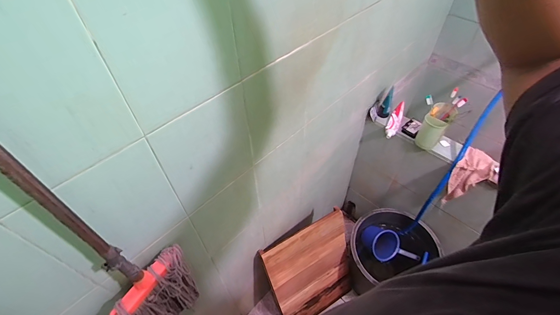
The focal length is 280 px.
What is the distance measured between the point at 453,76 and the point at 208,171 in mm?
1413

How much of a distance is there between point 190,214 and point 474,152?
3.506 ft

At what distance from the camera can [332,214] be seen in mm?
1169

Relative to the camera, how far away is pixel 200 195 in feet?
2.065

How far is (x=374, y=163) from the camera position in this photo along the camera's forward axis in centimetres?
136.8

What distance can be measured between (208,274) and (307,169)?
1.576ft

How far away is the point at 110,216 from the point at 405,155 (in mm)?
1105

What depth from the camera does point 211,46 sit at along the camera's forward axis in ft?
1.469

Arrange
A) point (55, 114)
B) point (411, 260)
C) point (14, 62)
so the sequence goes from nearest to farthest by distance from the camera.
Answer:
point (14, 62)
point (55, 114)
point (411, 260)

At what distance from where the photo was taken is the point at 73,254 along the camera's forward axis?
1.524ft

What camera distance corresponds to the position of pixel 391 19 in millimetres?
924

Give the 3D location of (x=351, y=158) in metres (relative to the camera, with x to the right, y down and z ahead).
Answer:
(0.341, 0.003, 1.340)

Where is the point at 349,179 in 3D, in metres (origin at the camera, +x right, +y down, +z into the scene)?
(0.377, 0.121, 1.531)

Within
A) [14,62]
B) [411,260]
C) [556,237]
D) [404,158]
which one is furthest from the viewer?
[411,260]

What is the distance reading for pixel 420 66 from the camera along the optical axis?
1.493 m

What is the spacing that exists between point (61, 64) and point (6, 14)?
61 mm

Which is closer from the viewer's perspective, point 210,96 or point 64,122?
point 64,122

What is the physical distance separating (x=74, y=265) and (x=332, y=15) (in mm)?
720

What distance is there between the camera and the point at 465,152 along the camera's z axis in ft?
3.700

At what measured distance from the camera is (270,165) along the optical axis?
0.804m

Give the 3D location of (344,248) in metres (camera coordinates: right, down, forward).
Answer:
(0.300, 0.421, 1.301)

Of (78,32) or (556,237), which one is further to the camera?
(78,32)

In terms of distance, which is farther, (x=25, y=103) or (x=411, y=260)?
(x=411, y=260)
